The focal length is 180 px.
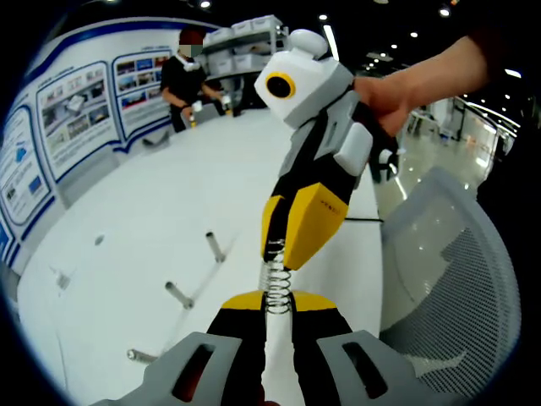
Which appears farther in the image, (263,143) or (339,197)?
(263,143)

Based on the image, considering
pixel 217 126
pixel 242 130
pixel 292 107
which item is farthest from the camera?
pixel 217 126

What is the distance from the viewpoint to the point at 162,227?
32.5 centimetres

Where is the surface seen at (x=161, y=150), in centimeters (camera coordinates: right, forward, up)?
(-59.7, 78.5, 29.8)

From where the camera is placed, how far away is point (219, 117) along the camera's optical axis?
1.368 metres

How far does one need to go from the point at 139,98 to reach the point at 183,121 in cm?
119.4

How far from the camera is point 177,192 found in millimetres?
431

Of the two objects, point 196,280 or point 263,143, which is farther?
point 263,143

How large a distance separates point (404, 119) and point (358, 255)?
0.679 ft

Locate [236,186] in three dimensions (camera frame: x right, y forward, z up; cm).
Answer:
(-9.1, 43.2, 5.0)

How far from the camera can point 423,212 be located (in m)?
0.219

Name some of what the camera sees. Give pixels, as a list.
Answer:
- mesh chair (461,288)
- small spring (275,283)

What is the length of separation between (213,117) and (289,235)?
1.609 metres

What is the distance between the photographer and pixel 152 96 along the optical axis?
1.592 metres

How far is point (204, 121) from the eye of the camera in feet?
4.258

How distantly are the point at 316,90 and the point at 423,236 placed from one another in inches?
10.41

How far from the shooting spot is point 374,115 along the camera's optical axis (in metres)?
0.141

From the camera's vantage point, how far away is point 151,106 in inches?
64.98
